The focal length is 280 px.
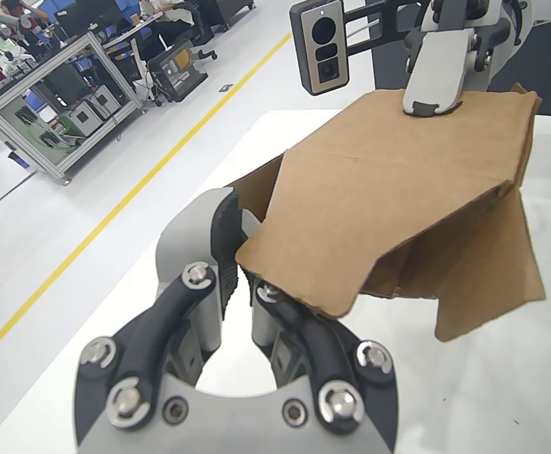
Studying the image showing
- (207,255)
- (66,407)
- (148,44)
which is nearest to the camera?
(207,255)

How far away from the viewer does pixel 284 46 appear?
252.0 centimetres

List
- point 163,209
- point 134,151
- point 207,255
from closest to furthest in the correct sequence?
1. point 207,255
2. point 163,209
3. point 134,151

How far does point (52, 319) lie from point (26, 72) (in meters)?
2.124

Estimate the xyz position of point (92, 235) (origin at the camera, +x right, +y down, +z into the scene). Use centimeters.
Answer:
(-124.6, 6.1, 176.7)

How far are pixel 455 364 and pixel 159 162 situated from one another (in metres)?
2.114

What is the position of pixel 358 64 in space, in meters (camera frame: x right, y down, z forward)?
(0.576, -1.121, 1.957)

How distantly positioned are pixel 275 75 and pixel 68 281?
213.3cm

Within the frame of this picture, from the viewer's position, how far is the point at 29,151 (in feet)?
6.849

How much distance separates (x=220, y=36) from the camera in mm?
3493

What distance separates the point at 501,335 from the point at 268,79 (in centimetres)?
236.9

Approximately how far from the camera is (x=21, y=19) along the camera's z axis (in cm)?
199.7

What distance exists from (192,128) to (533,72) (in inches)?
77.91

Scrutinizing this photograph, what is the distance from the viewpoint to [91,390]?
7.0 centimetres

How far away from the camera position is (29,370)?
1278 millimetres

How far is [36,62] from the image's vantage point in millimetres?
2209

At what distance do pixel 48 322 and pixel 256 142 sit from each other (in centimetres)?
166.7

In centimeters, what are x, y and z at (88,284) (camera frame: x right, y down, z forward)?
(-108.5, 33.9, 150.2)

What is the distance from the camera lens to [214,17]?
3407 millimetres

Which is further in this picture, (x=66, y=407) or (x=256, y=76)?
(x=256, y=76)

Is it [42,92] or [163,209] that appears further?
[42,92]

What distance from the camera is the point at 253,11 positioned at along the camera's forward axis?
3.679 meters
